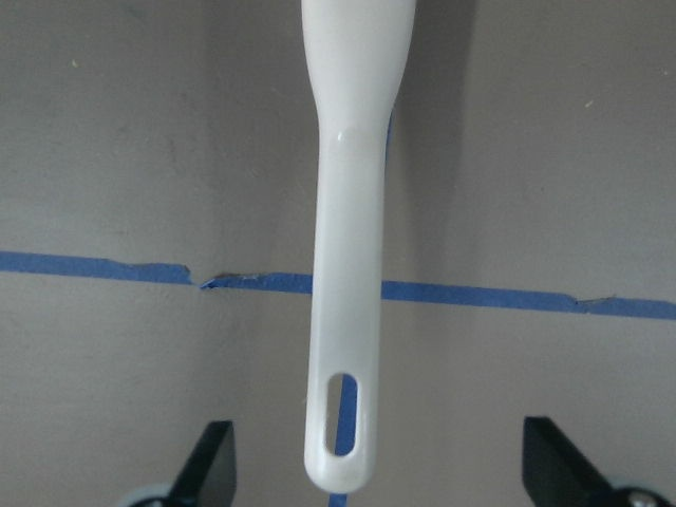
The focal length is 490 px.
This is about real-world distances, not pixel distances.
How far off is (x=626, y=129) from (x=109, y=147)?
0.234 m

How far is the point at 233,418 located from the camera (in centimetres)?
25.9

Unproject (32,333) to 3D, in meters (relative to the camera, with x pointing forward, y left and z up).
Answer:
(0.243, 0.153, -0.039)

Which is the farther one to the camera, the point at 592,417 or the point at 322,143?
the point at 592,417

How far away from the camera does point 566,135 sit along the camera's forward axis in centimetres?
22.3

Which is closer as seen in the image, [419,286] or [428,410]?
[419,286]

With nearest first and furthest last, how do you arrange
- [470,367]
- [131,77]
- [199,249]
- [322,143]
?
[322,143] < [131,77] < [199,249] < [470,367]

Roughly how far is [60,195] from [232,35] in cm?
10.7

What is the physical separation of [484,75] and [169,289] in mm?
176

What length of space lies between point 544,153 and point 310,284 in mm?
125

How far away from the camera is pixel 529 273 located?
0.790 ft

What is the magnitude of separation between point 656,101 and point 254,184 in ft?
0.609

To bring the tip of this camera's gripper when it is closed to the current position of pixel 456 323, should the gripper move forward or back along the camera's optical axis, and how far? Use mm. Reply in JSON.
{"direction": "forward", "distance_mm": 87}

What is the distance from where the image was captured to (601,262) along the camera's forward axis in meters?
0.240

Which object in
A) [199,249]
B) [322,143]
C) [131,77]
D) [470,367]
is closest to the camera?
[322,143]

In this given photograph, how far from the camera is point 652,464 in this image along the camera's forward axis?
275mm

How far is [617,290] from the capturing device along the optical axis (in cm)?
24.5

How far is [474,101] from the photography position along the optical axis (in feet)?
0.712

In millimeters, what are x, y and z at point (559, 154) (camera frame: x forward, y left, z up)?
(225, -101, 46)

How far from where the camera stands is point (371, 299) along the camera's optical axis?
16.9 centimetres

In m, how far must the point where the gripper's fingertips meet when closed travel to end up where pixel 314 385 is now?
0.025

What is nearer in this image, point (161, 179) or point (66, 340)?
point (161, 179)

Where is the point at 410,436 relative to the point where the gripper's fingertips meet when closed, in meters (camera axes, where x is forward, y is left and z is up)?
(0.105, -0.026, -0.041)

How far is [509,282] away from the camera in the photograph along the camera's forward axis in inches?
9.53

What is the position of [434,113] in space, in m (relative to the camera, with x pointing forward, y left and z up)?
(0.218, -0.042, 0.063)

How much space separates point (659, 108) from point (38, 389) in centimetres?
33.0

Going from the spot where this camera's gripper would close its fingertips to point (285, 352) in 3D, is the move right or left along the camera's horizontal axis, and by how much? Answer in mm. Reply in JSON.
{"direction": "left", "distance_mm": 39}
